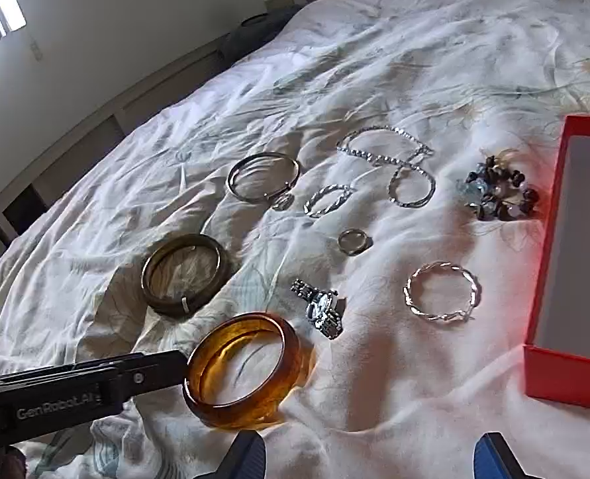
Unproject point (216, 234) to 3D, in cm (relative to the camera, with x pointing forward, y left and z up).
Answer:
(34.5, 6.7, 0.6)

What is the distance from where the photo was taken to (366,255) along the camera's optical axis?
257 millimetres

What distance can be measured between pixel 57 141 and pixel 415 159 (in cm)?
149.0

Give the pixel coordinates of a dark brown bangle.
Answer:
[159, 293]

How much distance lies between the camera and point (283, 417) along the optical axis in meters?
0.181

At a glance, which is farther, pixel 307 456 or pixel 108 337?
pixel 108 337

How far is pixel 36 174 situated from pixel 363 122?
1.386m

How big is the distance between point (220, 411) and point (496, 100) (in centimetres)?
35.8

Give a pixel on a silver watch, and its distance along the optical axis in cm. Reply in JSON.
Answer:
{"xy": [322, 309], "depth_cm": 23.4}

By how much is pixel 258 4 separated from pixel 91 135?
1175mm

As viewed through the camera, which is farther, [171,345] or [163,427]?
[171,345]

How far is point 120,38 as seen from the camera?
150.3 centimetres

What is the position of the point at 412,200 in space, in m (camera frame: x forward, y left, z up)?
(0.288, -0.083, 0.030)

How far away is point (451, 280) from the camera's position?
0.214m

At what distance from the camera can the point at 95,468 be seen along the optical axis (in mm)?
200

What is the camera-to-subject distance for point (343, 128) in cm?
41.1

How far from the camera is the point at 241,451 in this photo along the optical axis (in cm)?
9.3

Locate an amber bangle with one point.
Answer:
[232,407]

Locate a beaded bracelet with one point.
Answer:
[501, 189]

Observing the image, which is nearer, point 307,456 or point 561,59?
point 307,456

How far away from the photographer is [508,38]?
22.65 inches
